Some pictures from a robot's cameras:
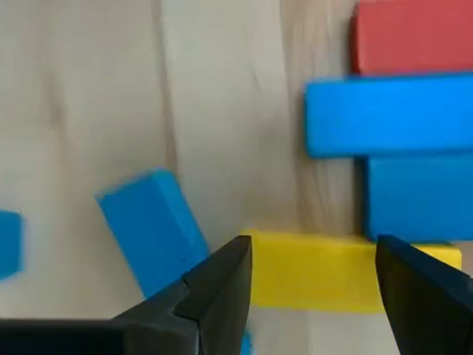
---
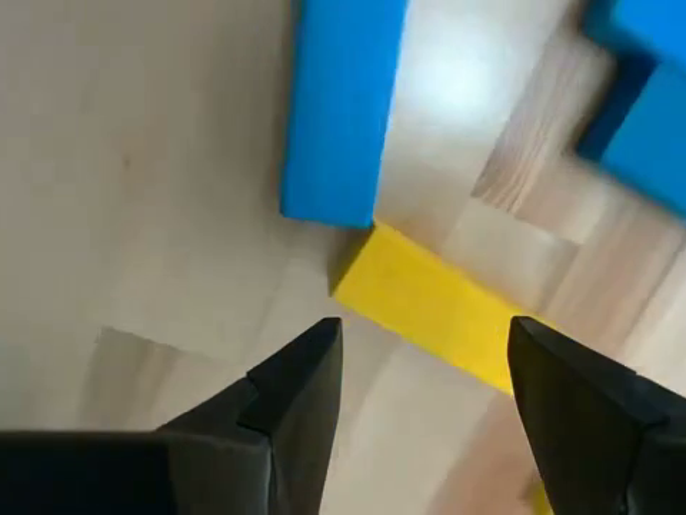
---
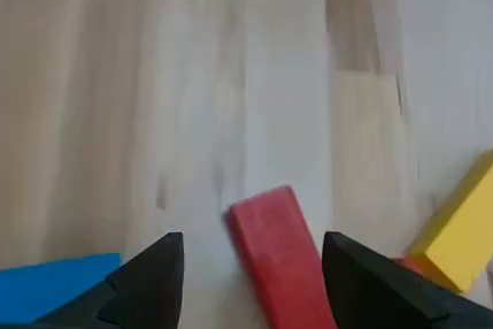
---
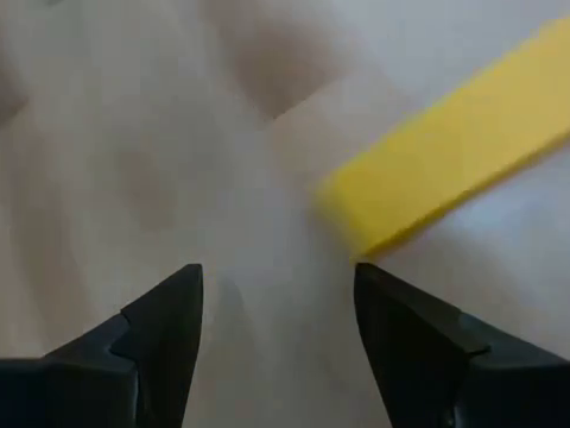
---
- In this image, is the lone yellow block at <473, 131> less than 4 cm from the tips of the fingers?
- Nope
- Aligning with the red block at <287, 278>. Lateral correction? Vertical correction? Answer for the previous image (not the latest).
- Right by 2.0 cm; down by 3.7 cm
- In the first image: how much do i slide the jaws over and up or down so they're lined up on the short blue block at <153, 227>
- Left by 5.6 cm; up by 0.1 cm
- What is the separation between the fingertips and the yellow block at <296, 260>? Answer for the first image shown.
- 1.1 cm
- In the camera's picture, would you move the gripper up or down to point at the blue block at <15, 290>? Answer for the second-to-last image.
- Down
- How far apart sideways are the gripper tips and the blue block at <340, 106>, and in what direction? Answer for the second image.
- Left by 2.0 cm
